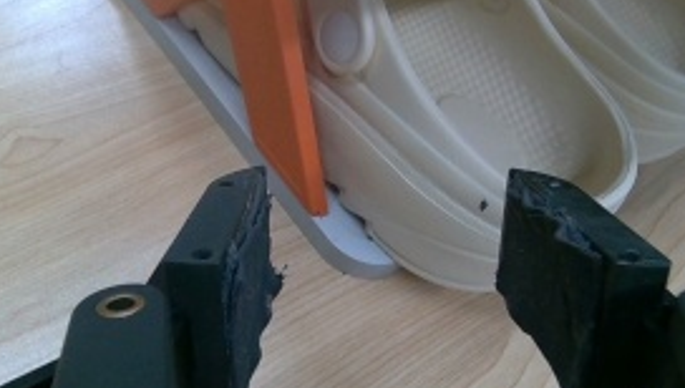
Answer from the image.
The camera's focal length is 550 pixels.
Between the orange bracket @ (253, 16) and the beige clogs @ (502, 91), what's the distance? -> 9.5cm
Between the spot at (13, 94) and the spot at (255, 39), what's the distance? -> 10.0cm
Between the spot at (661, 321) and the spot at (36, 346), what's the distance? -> 16.2cm
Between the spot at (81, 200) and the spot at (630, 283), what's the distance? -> 17.3cm
